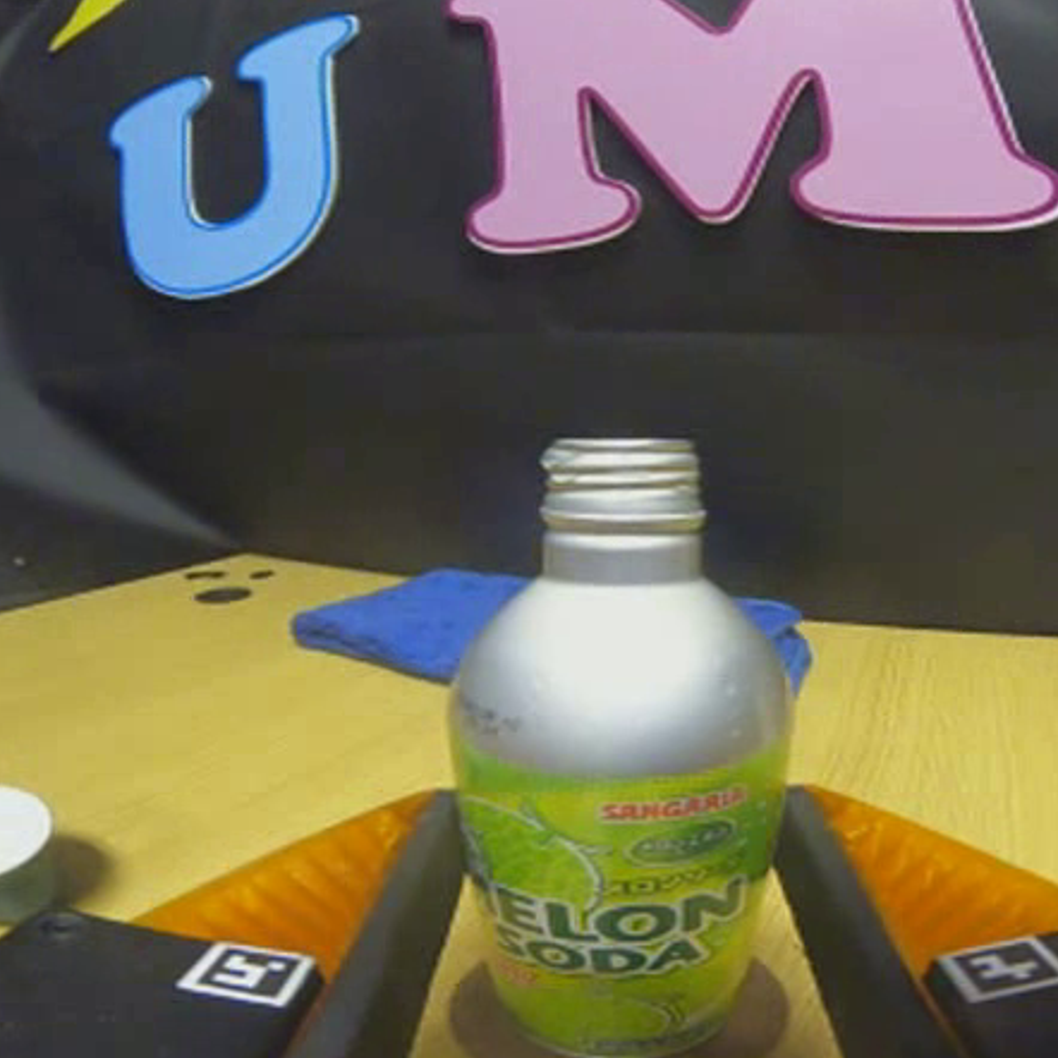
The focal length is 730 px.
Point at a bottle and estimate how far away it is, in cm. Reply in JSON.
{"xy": [618, 680], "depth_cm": 11.2}
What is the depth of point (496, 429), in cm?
53.8
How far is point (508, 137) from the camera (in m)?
0.414
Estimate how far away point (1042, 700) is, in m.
0.341
